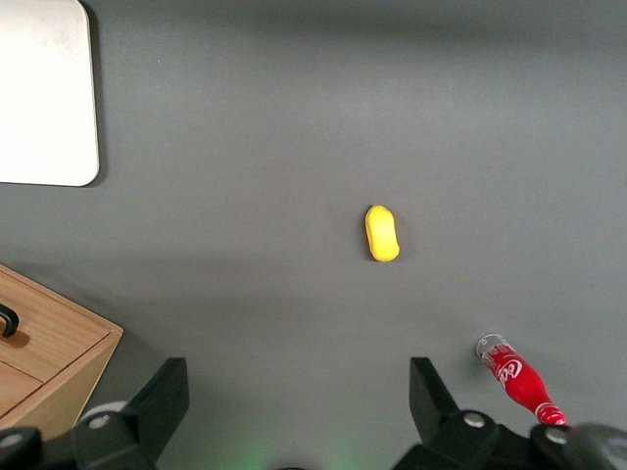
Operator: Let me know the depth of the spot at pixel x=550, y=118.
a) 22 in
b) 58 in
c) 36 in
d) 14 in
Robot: a) 22 in
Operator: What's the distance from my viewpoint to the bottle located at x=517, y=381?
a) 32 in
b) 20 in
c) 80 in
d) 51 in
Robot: b) 20 in
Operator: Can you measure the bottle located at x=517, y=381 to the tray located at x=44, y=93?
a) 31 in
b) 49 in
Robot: a) 31 in
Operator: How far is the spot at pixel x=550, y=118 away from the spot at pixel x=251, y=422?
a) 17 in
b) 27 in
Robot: b) 27 in
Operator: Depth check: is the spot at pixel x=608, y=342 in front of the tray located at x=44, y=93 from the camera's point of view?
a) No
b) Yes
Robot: a) No
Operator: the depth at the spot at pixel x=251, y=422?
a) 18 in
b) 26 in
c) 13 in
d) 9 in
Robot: b) 26 in
